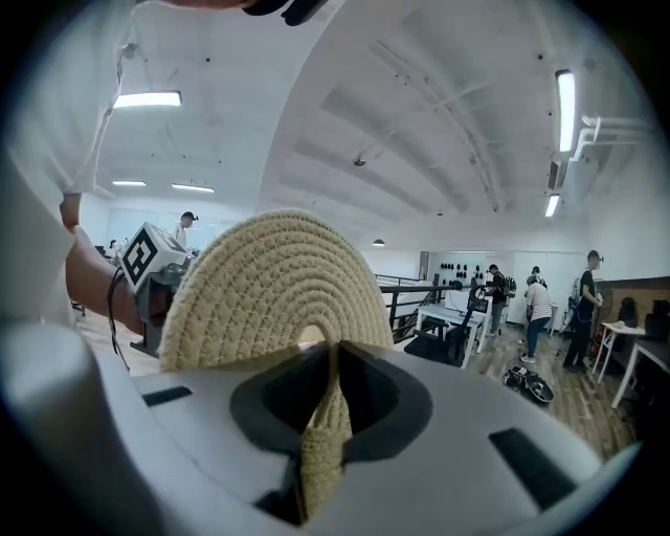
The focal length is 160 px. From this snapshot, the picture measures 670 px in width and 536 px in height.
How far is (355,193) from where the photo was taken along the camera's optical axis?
4.876 meters

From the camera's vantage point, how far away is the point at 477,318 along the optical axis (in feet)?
4.558

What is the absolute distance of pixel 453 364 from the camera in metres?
1.049

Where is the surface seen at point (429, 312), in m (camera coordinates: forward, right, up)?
(1.780, 1.215, -0.604)

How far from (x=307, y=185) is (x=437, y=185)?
3.667 metres

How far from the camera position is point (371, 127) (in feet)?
7.007

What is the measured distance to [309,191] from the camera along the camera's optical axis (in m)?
4.736

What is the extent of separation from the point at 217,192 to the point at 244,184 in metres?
1.105

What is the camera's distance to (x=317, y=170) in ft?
12.290

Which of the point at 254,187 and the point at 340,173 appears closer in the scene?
the point at 340,173

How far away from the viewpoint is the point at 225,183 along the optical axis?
426.7 cm

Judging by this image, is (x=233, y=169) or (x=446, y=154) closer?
(x=446, y=154)

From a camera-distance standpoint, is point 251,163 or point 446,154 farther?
point 251,163

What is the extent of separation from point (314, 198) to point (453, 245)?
5245 mm

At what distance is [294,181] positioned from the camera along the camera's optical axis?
4.376 m

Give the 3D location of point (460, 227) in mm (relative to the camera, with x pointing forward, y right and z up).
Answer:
(4643, 4464, 1316)

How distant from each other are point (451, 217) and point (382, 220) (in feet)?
9.525
